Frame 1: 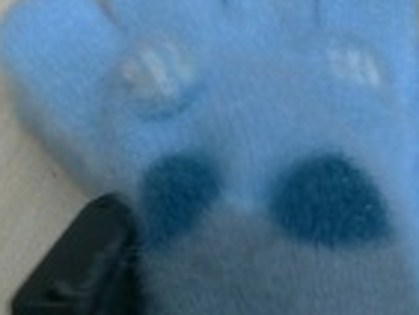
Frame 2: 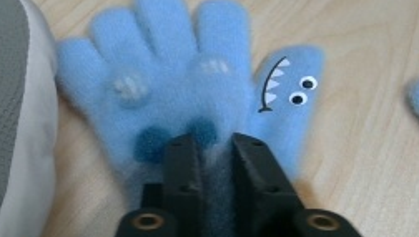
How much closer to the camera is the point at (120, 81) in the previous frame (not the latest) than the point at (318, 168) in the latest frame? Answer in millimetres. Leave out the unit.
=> 26
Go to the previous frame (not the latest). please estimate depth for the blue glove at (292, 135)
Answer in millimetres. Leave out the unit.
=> 86
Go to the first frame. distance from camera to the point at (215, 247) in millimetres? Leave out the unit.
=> 81
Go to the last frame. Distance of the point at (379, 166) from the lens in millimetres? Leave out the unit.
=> 125
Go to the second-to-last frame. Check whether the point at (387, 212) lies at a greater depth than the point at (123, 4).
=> nope
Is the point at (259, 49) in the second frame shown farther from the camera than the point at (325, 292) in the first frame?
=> yep
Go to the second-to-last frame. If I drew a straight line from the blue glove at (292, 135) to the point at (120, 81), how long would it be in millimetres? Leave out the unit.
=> 26
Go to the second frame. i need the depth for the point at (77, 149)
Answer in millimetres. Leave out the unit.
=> 113
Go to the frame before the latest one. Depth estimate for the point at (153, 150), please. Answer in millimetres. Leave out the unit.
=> 90
